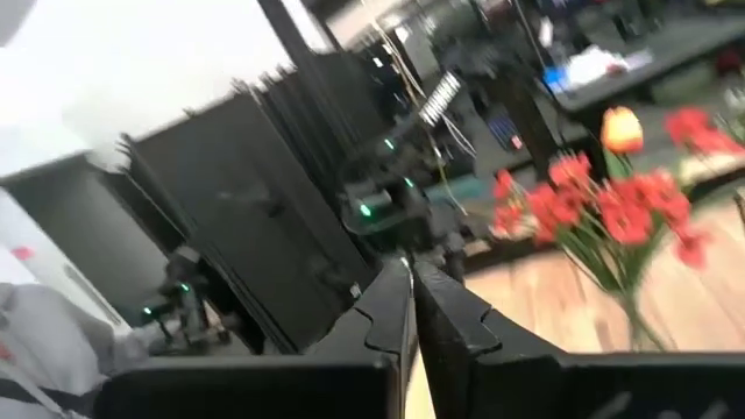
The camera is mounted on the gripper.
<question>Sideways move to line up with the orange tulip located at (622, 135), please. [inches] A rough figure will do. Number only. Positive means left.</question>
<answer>-10</answer>
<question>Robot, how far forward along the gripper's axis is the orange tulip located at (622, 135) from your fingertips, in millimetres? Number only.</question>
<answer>305</answer>
